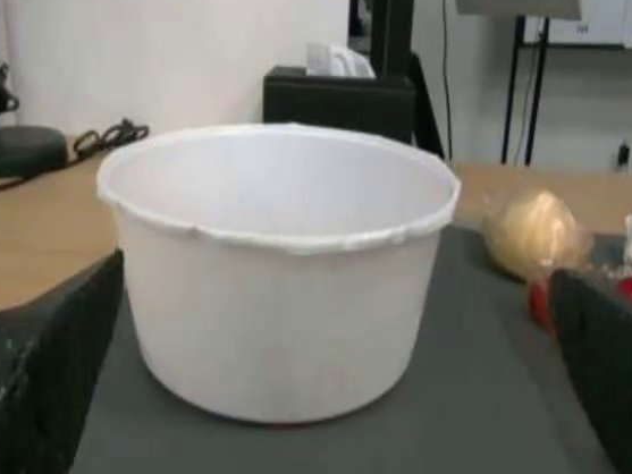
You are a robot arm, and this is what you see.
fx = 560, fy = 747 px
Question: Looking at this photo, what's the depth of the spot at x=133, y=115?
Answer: 87.8cm

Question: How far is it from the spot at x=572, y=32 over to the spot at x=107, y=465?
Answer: 296.8cm

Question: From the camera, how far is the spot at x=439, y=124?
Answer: 303.7cm

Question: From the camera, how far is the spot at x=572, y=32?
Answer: 277.9cm

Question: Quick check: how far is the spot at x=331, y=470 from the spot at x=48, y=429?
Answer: 20.8cm

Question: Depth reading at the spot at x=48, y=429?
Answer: 9.0cm

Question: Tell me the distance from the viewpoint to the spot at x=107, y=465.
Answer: 27.5cm

